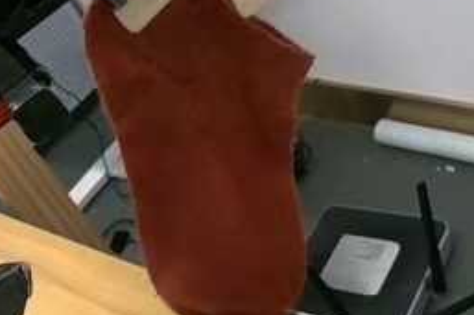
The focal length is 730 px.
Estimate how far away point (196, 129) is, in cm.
30.8
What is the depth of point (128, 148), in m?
0.311
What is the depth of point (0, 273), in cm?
9.6
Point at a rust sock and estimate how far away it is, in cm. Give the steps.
Position in the image: (198, 87)
Opposite edges: (126, 161), (295, 115)
Span in the image = sqrt((295 - 126)^2 + (161 - 115)^2) = 175 px
Real span ≈ 7.6 cm
Depth = focal length * real span / span in the image = 730 * 7.6 / 175 = 31.7 cm
